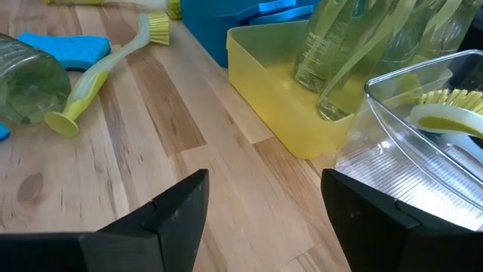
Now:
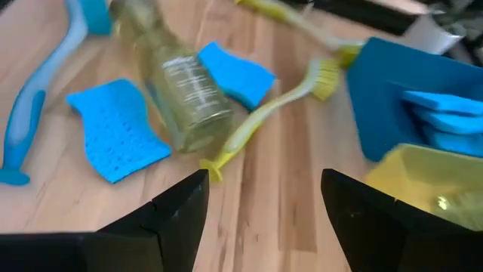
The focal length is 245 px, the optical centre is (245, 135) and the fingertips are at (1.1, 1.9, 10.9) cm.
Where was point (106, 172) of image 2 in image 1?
out of view
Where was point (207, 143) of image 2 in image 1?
[51, 105]
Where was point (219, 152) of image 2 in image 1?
[66, 104]
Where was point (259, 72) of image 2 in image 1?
[92, 40]
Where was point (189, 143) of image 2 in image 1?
[28, 114]
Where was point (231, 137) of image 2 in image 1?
[74, 88]
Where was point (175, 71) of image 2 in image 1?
out of view
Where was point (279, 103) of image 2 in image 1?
[121, 53]
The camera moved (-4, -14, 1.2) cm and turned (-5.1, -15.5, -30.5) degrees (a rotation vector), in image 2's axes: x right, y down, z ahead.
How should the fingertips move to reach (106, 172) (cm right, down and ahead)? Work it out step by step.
In image 1: out of view, so can't triangulate
Estimated depth: about 22.2 cm
Right of the camera = (x - centre x) * depth / focal length = (106 - 245) * 22.2 / 245 = -12.6 cm
Down from the camera = (y - centre y) * depth / focal length = (172 - 135) * 22.2 / 245 = 3.4 cm
From the fingertips = (right, down, depth) - fingertips = (-12.6, 3.4, 22.2) - (1.1, 1.9, 10.9) = (-13.7, 1.5, 11.3) cm
Would the fingertips close on that exact spot? no
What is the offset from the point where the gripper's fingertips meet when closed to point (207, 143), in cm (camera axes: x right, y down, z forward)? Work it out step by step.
In image 1: (51, 105)
Lens distortion: small
Without the rotation = (51, 105) rotated by (5.1, 15.5, 30.5) degrees = (176, 21)
Shift in y = 21 - 143 = -122 px
Pixels from centre = 21 - 135 = -114 px
Depth = (focal length * move down - pixels from centre * move ahead) / shift = (245 * (-14) - (-114) * 1.2) / (-122) = (-3430 - (-136.8)) / (-122) = -3293.2 / (-122) = 27.0 cm
Right of the camera = (x - centre x) * depth / focal length = (207 - 245) * 27.0 / 245 = -4.2 cm
Down from the camera = (y - centre y) * depth / focal length = (143 - 135) * 27.0 / 245 = 0.9 cm
From the fingertips = (right, down, depth) - fingertips = (-4.2, 0.9, 27.0) - (1.1, 1.9, 10.9) = (-5.3, -1.0, 16.1) cm
Would the fingertips close on that exact spot? no
